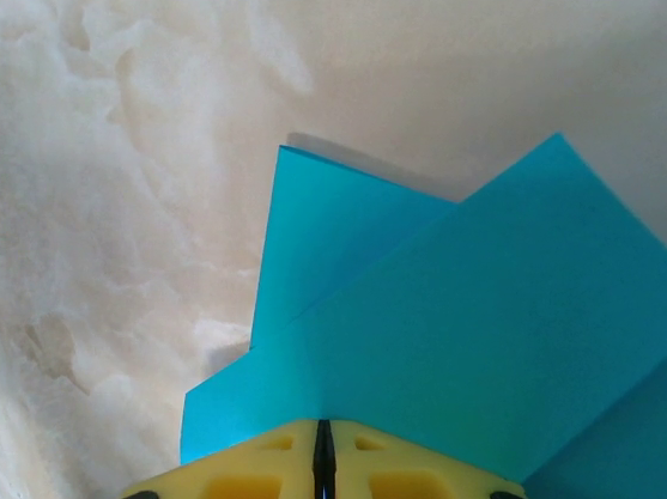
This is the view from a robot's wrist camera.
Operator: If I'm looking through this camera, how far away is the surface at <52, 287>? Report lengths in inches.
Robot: Maybe 6.2 inches.
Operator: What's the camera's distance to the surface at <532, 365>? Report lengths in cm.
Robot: The depth is 6.5 centimeters.
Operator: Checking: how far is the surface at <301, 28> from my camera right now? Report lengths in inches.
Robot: 3.1 inches.
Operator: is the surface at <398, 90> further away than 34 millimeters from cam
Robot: yes
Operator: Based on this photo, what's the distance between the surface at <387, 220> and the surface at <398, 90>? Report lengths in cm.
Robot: I get 2.0 centimeters.
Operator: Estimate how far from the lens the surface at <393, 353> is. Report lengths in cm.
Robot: 7.7 centimeters.
